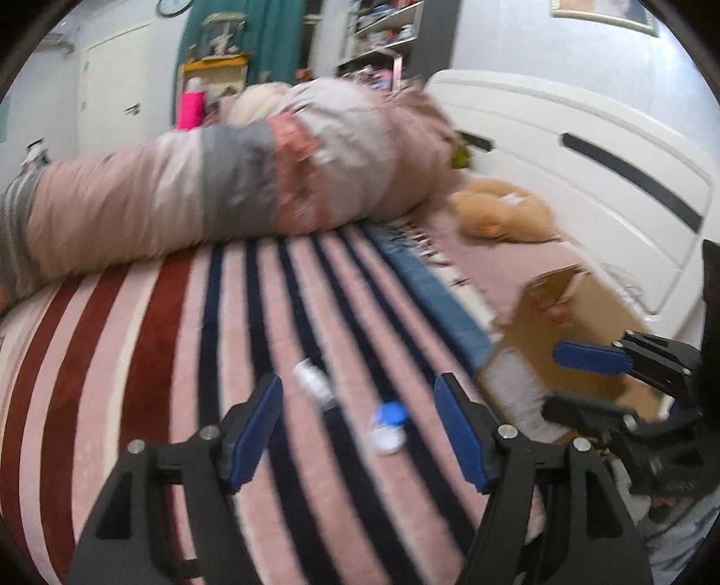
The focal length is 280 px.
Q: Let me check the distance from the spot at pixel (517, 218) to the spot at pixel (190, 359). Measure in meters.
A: 0.655 m
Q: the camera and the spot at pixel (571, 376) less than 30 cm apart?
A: yes
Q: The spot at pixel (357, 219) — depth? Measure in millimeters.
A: 660 mm
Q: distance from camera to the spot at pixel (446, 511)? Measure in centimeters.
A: 20.7 cm
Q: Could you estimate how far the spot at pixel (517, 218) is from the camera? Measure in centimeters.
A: 51.3 cm
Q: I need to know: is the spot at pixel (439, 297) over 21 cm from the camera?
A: yes
